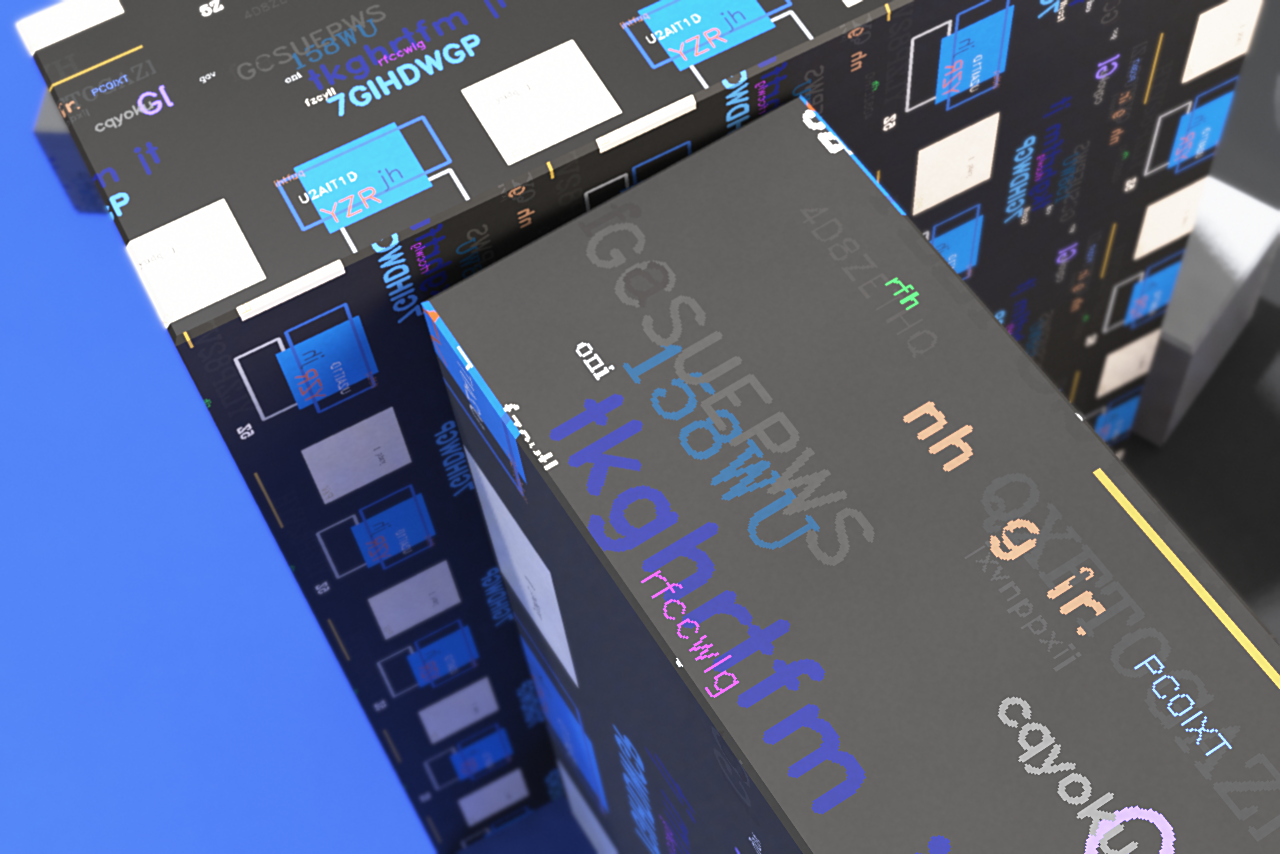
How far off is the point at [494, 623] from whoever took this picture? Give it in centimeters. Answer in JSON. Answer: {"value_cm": 35.0}
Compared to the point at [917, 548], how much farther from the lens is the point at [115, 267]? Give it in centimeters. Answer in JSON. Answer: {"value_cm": 28.2}
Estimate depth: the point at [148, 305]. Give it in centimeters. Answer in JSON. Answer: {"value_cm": 50.8}
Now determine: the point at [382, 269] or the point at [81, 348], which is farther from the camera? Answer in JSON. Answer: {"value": "point at [81, 348]"}
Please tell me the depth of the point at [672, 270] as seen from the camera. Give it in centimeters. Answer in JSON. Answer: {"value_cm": 25.3}
